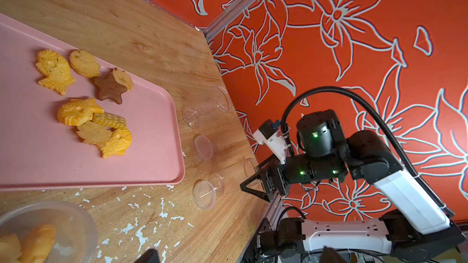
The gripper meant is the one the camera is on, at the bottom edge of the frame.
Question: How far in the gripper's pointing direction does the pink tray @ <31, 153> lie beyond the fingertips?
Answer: 13.9 cm

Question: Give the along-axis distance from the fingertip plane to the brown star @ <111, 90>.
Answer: 27.0 cm

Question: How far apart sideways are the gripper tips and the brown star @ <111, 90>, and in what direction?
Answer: Left 22.3 cm

